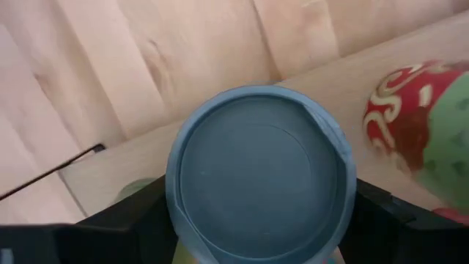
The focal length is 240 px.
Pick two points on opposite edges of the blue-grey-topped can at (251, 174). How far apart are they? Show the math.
True span ≈ 6.4 cm
Edge pixels: (166, 174), (355, 174)
Span in pixels = 355 - 166 = 189 px
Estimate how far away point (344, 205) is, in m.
0.079
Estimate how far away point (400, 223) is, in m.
0.060
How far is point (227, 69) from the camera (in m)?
0.182
